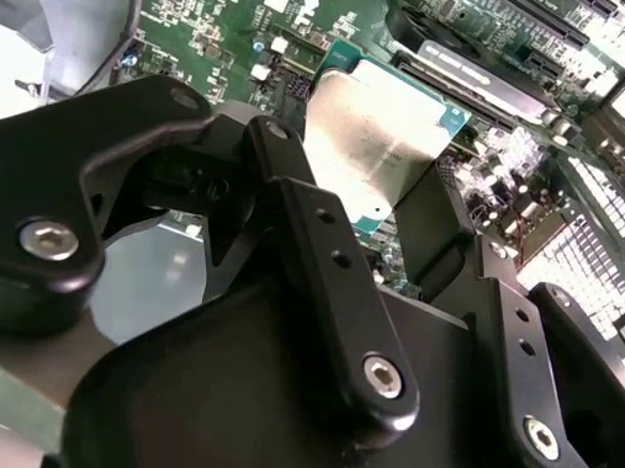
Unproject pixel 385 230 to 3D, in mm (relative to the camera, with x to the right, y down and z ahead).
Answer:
(56, -2, 378)

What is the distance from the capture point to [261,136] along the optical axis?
10.9cm

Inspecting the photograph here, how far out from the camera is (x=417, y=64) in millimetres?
287

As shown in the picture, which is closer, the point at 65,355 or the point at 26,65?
the point at 65,355

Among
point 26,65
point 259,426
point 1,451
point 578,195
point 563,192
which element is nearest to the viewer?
point 259,426

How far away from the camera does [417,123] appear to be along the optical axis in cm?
14.5

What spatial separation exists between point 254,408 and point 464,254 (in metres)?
0.08

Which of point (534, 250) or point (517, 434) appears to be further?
point (534, 250)

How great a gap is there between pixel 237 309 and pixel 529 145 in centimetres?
31.1

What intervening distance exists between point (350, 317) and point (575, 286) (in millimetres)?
277

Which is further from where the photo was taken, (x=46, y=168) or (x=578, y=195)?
(x=578, y=195)

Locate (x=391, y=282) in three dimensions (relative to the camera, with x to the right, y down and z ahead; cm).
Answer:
(6.8, 4.2, 41.9)

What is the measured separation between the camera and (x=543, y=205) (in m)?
0.35

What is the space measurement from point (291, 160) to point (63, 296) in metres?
0.06

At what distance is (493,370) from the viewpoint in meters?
0.08

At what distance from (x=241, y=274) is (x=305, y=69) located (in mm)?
225

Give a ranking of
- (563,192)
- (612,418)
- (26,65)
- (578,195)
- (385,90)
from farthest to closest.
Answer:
(563,192), (578,195), (26,65), (385,90), (612,418)

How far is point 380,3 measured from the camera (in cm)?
27.6

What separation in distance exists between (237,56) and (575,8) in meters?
0.20

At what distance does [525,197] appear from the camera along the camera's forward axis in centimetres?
34.8

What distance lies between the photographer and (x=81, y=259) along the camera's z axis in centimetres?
6.4

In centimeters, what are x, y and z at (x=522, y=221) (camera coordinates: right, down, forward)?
(15.4, -1.0, 35.4)

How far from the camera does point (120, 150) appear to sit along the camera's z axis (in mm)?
85
